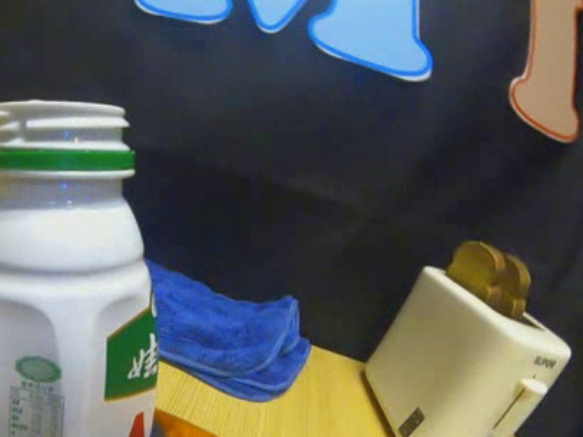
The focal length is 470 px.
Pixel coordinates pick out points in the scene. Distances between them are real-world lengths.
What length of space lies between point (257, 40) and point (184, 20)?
0.088 metres

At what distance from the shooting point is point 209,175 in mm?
524

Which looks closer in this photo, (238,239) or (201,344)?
(201,344)

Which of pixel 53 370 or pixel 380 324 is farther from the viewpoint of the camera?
pixel 380 324

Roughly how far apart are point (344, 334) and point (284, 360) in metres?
0.139

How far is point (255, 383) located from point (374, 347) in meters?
0.227

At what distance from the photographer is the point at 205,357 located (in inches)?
15.84

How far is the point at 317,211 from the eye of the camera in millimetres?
541

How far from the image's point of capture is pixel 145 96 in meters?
0.496

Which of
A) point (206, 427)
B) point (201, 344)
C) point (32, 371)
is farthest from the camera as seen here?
point (201, 344)

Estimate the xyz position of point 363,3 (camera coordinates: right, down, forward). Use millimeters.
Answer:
(118, -273, 494)

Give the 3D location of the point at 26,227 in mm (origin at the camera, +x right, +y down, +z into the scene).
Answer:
(-52, 2, 80)

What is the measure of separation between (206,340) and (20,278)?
36.1 cm

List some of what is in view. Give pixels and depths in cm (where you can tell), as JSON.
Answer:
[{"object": "blue cloth", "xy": [224, 334], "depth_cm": 43.0}, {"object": "bottle", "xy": [53, 356], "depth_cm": 7.8}, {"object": "cream toaster", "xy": [463, 370]}]

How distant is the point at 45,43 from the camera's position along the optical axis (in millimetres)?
470

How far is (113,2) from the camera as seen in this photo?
0.467 metres

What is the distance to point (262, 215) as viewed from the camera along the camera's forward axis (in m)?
0.540

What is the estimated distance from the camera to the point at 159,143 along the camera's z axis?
510 mm
